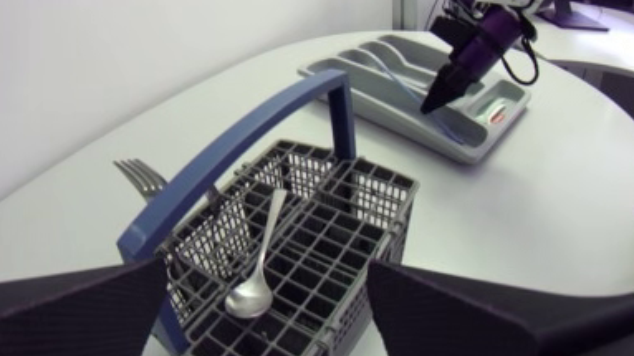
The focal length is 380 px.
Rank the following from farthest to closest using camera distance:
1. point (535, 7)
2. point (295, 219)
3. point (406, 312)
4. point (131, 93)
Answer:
1. point (131, 93)
2. point (535, 7)
3. point (295, 219)
4. point (406, 312)

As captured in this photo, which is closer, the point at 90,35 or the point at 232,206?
the point at 232,206

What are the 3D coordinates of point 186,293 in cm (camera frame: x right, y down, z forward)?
(-8.8, 8.0, 23.8)

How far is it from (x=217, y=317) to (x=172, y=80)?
0.65 metres

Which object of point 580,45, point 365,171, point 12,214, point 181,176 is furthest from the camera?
point 580,45

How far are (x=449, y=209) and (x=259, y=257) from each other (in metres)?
0.29

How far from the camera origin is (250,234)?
0.29 meters

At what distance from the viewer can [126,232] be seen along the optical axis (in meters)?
0.16

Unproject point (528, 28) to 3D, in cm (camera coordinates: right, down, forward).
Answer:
(28.5, -19.1, 41.0)

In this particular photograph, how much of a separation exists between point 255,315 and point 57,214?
1.441 feet

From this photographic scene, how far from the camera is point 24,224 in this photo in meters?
0.46

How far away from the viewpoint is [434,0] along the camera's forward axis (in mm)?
1511

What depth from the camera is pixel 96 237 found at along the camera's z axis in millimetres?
437

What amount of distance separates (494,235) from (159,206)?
38.0cm

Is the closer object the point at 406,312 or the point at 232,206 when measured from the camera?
the point at 406,312

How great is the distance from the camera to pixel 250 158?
554mm

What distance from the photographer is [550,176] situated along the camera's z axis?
1.585 feet

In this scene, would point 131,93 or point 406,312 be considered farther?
point 131,93

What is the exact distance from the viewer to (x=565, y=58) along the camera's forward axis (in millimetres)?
850

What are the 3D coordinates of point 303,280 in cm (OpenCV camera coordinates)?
(-0.8, 7.0, 25.1)

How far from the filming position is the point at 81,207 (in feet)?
1.59

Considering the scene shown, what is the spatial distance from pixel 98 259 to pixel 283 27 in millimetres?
775

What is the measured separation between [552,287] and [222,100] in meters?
0.64
